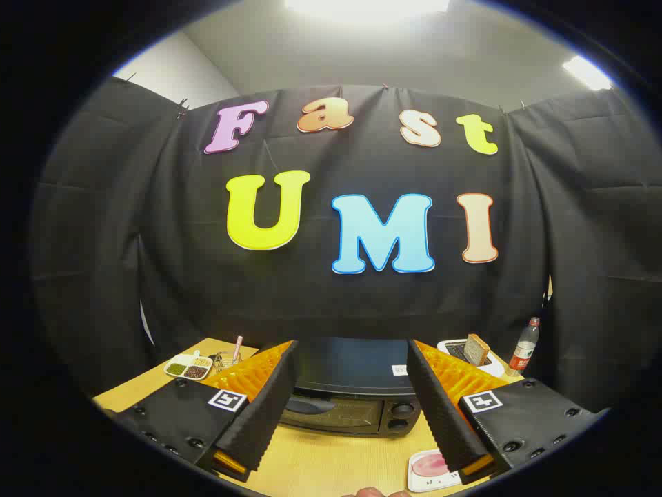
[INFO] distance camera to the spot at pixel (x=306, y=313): 73 centimetres.
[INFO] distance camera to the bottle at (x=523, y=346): 40 centimetres.
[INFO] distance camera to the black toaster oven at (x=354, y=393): 27 centimetres.
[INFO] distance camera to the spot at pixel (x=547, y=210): 61 centimetres.
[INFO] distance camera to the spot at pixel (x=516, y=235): 66 centimetres.
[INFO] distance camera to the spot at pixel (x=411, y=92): 75 centimetres.
